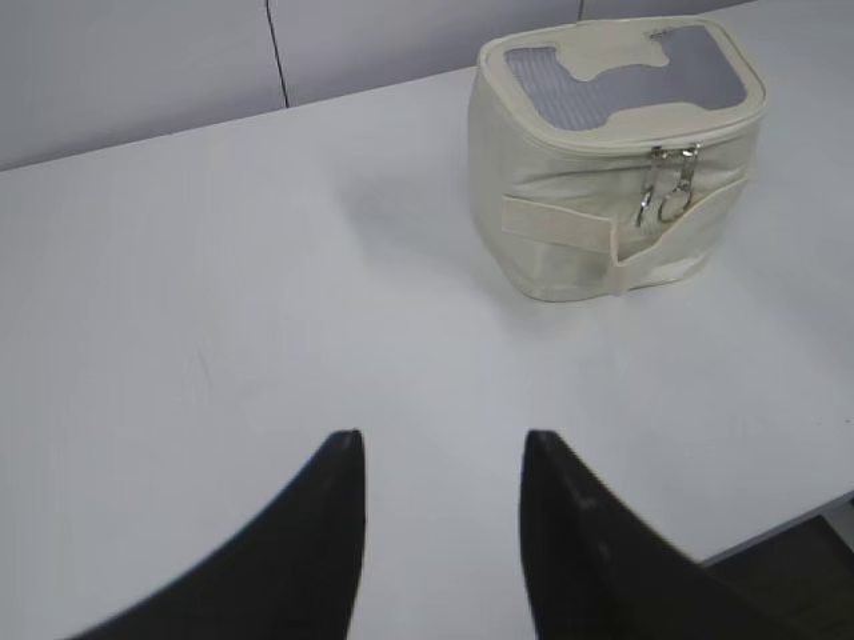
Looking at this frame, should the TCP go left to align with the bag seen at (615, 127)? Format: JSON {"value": false}
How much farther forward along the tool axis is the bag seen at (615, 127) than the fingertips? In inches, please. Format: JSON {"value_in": 12.4}
